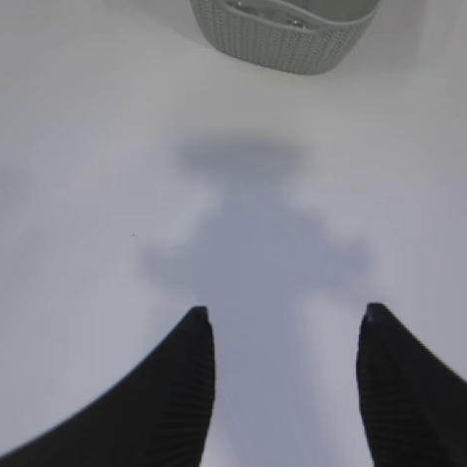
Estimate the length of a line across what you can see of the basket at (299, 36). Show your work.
True size ≈ 12.9 cm
Edge pixels: (205, 37), (359, 37)
Size in the image = 359 − 205 = 154 px
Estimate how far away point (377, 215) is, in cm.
39.4
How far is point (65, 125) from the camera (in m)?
0.38
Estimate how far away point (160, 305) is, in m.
0.35
